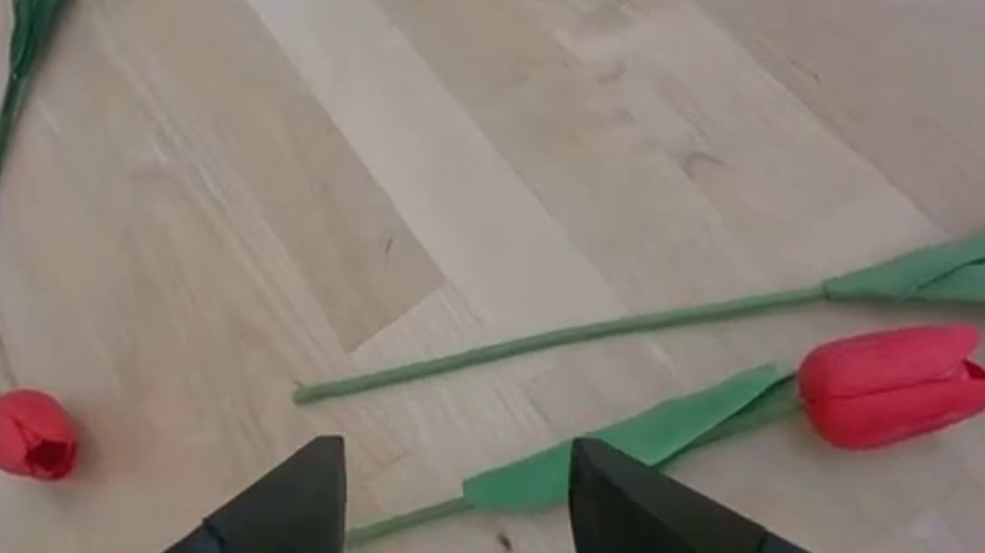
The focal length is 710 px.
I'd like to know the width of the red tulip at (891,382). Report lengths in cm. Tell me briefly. The red tulip at (891,382) has a width of 3.0 cm.
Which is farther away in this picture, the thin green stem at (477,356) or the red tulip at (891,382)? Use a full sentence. Between the thin green stem at (477,356) and the red tulip at (891,382), the greater distance from the camera belongs to the thin green stem.
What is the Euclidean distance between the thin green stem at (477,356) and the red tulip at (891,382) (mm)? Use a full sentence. As the crow flies, the thin green stem at (477,356) to the red tulip at (891,382) is 129 mm.
